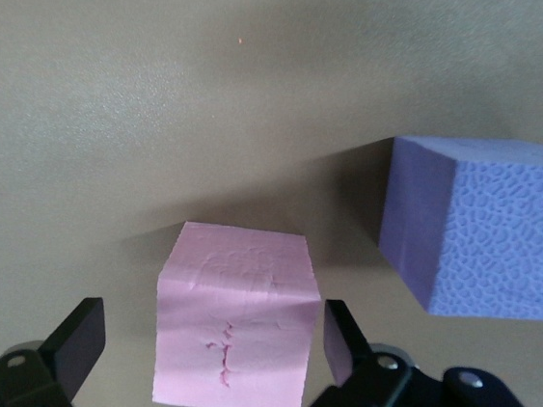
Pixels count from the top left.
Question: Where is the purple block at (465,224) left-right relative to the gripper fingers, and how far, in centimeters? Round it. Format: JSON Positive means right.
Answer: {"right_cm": 9}

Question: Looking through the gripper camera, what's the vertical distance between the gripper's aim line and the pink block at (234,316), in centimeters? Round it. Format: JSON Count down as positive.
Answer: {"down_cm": -1}

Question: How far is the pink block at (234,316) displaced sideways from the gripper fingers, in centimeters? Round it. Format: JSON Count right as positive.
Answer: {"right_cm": 1}

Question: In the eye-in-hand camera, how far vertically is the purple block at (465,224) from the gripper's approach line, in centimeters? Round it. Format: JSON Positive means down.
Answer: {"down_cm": -5}

